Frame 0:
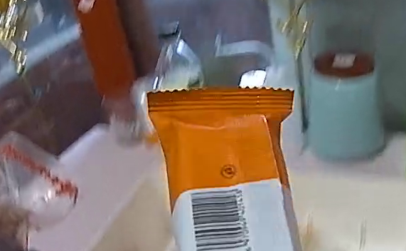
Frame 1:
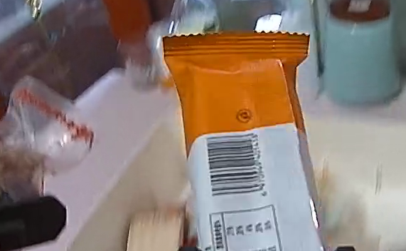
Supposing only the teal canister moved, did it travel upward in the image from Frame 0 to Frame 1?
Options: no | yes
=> yes
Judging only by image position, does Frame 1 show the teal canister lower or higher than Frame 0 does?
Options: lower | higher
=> higher
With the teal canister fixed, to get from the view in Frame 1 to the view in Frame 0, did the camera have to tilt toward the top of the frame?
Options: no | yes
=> yes
